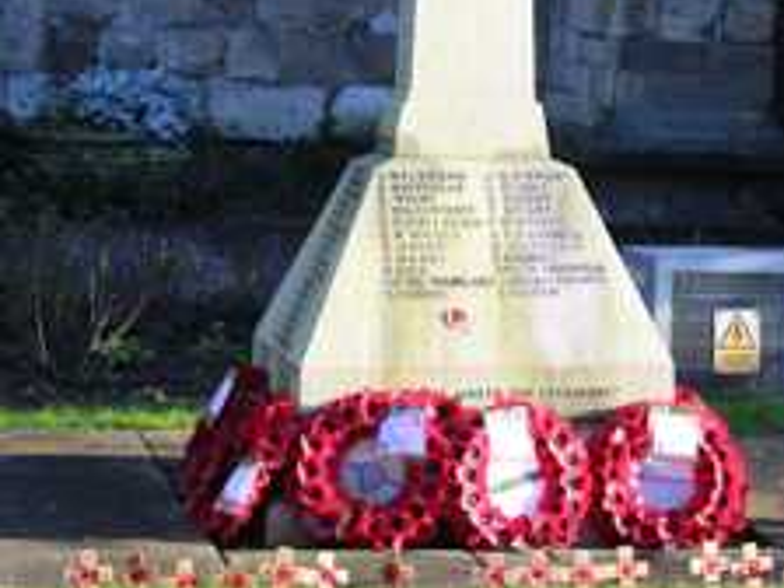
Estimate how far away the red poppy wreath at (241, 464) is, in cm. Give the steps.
Edges: (281, 397), (214, 543)
Actual span ~ 36.5 cm
Apparent span = sqrt((281 - 214)**2 + (543 - 397)**2) = 161 px
Focal length ~ 3050 px
Depth = focal length * actual span / apparent span = 3050 * 36.5 / 161 = 691.5 cm
